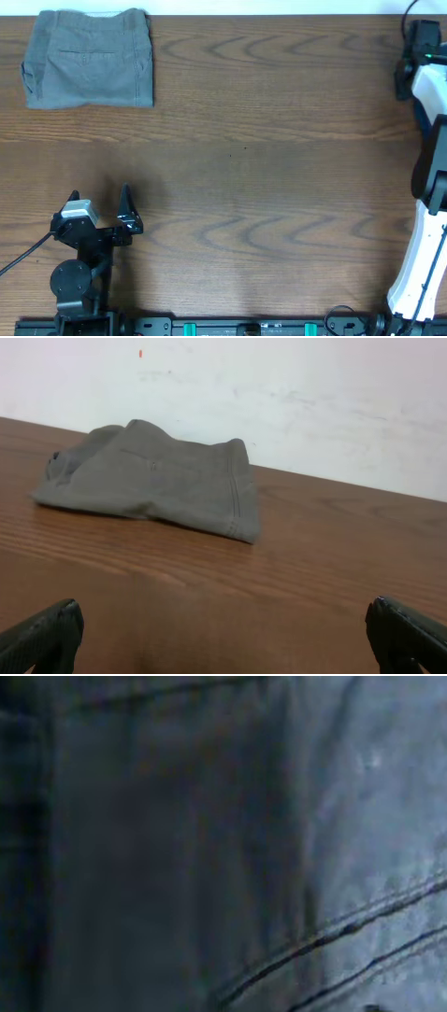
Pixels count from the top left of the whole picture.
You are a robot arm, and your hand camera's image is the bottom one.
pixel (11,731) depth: 9.1 cm
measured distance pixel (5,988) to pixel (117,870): 2.9 cm
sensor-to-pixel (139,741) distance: 10.0 cm
